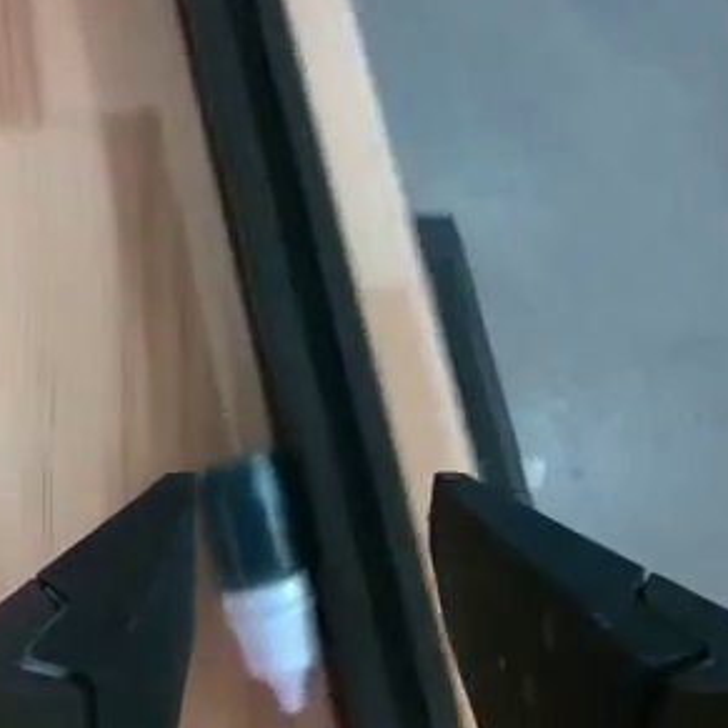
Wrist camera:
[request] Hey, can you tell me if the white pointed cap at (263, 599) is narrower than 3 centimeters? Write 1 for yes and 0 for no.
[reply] 1
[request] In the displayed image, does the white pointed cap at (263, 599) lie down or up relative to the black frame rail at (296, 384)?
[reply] Down.
